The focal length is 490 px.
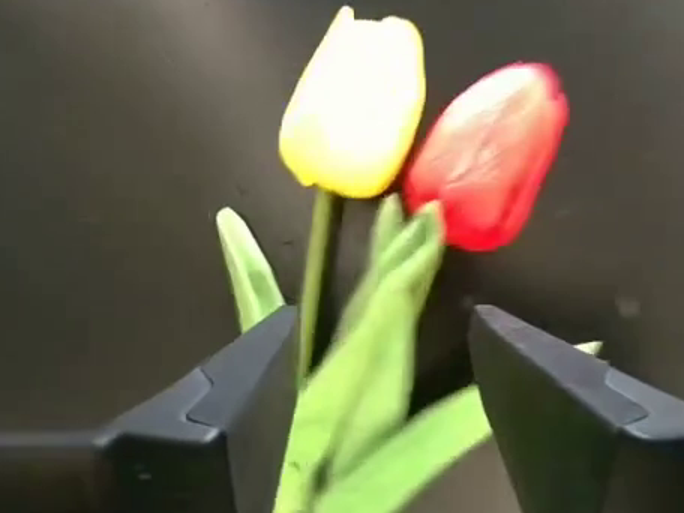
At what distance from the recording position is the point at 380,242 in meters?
0.12

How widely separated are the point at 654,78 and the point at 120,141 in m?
0.16

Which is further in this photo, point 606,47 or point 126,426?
point 606,47

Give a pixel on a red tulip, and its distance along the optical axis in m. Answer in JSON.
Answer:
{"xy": [489, 150], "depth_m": 0.107}

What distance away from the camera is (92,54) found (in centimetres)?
15.3

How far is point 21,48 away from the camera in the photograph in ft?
0.51

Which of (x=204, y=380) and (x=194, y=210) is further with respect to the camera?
(x=194, y=210)

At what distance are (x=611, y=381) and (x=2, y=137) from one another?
18.3 centimetres

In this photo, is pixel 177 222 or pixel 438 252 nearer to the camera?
pixel 438 252

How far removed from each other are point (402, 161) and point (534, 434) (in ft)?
0.24

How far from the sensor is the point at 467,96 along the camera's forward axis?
0.369ft

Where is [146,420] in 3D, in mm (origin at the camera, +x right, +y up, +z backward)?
(-24, -20, -60)

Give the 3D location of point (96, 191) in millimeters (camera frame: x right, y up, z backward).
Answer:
(-77, 21, -154)

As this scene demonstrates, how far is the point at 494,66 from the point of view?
13.5 centimetres

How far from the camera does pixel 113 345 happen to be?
0.508ft

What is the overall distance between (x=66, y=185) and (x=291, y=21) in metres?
0.09

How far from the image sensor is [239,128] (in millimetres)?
147

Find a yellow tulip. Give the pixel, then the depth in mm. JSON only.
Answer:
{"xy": [354, 105], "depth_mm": 114}

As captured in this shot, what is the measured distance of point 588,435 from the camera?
0.210 ft
